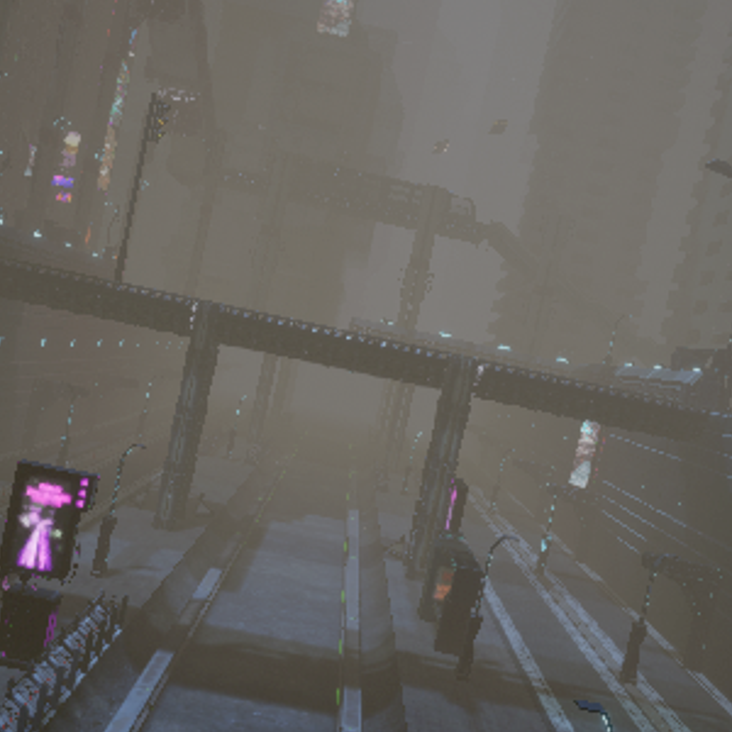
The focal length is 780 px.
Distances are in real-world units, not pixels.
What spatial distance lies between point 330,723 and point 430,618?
9.83 m

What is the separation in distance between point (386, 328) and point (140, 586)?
151ft

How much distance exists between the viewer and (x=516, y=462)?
2573 inches

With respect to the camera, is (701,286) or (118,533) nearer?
(118,533)

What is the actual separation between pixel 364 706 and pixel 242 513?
2546 cm

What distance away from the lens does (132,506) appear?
44.1 metres

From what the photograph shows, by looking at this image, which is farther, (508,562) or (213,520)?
(508,562)

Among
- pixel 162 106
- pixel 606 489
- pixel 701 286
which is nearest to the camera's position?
pixel 162 106

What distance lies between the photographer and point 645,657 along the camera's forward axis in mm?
36172

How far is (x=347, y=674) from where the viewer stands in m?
28.3

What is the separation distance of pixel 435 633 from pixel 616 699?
7.71m

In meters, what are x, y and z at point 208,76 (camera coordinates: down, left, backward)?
(-26.56, 14.46, -72.90)

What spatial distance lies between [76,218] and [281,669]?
49258 millimetres

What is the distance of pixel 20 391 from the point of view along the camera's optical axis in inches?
2005

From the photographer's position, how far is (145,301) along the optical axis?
39.7 meters

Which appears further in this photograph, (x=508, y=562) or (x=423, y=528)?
(x=508, y=562)

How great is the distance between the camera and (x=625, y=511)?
159ft

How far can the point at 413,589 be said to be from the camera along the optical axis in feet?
129

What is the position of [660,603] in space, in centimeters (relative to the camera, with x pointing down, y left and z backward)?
(1286, -1585, -4150)

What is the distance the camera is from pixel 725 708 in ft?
104

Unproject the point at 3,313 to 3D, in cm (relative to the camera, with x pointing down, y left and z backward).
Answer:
(-300, 2118, -4609)

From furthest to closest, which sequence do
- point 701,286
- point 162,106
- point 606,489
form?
point 701,286 > point 606,489 > point 162,106

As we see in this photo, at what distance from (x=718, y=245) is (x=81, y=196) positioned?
59.9 meters
